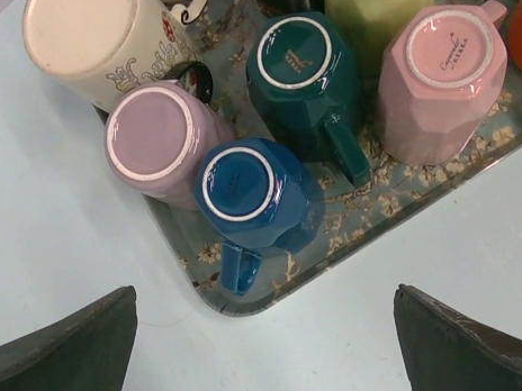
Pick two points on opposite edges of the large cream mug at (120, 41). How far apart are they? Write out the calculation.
True size ≈ 13.1 cm
Endpoints: (24, 41), (191, 41)
Size in pixels = 191 − 24 = 167 px
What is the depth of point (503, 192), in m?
0.34
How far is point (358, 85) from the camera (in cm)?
30.5
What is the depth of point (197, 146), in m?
0.32
